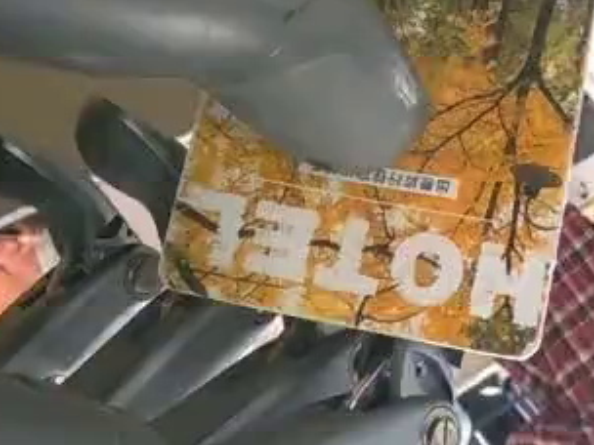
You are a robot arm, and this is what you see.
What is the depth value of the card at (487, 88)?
12.0 cm
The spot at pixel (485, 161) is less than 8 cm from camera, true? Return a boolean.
false
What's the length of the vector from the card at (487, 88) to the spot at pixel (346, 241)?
3.0 cm
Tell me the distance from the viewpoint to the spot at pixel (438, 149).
12.1 cm
